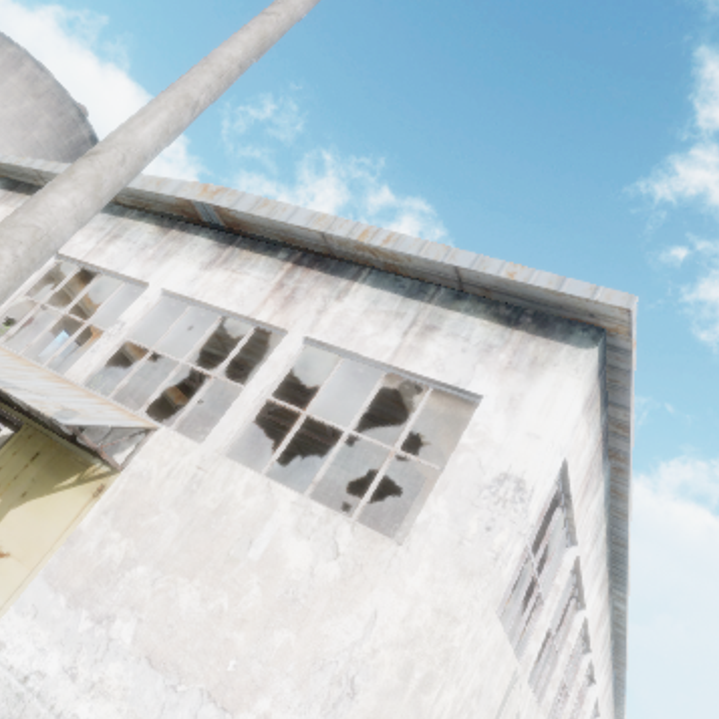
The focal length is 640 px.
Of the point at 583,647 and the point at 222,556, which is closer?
the point at 222,556

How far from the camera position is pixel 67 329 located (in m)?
23.1

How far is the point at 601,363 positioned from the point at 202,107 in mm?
7822

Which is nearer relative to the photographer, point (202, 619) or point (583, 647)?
point (202, 619)

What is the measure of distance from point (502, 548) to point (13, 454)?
9.18 metres

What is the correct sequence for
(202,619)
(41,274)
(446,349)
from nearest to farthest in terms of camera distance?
(202,619), (446,349), (41,274)

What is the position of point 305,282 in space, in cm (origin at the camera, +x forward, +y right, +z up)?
(1299, -106, 157)

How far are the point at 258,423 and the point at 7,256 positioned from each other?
76.1 feet

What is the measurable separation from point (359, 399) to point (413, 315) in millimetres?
7833

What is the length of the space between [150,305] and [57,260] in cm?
404

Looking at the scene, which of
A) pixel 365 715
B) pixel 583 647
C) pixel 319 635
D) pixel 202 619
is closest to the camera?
pixel 365 715

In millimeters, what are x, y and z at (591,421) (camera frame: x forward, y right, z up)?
(11085, 4052, -1065)

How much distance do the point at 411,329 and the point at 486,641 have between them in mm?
5051

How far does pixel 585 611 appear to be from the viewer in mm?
16070

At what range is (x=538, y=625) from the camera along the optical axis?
1239cm

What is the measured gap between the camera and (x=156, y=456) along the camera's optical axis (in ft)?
37.5

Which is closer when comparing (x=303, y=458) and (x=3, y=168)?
(x=3, y=168)

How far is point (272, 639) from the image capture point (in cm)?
891

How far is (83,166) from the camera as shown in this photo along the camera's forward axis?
4714mm

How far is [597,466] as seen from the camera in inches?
495

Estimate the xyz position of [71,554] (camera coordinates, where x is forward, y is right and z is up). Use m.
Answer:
(10.74, -4.51, -3.05)

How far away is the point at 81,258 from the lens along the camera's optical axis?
52.3ft

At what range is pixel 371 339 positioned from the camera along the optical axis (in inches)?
455
